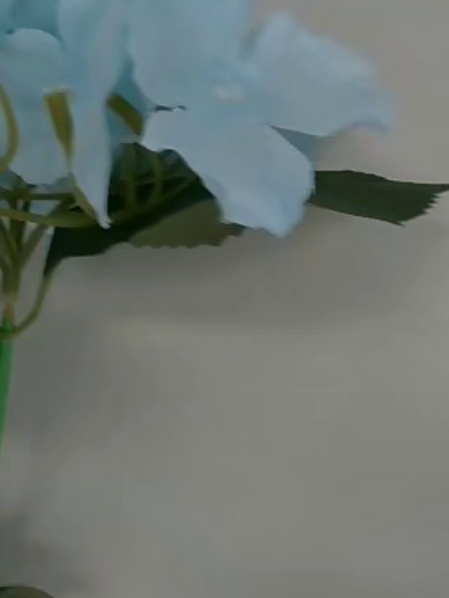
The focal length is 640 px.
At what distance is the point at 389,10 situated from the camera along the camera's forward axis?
7.71 inches

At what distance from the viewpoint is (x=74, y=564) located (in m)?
0.218

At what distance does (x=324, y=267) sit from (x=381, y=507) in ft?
0.288

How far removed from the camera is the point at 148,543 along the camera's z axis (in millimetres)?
219

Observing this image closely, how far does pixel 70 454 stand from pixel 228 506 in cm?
5.6

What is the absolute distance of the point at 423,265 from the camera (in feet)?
0.690

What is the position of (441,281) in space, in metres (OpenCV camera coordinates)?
(0.072, -0.006, 0.211)

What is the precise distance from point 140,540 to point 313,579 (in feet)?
0.207

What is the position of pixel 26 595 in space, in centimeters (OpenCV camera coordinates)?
(-6.3, 9.6, 20.3)

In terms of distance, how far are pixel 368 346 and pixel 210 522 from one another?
3.18 inches

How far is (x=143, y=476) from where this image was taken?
0.705ft

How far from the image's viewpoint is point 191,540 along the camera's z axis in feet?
0.722

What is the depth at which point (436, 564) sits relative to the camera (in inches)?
9.01

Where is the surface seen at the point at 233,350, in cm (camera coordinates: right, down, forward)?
(0.3, 1.7, 21.0)

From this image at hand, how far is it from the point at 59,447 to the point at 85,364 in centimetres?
3.0

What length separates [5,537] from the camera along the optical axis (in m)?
0.215

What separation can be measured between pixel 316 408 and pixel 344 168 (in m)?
0.080

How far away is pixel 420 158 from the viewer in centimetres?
20.4
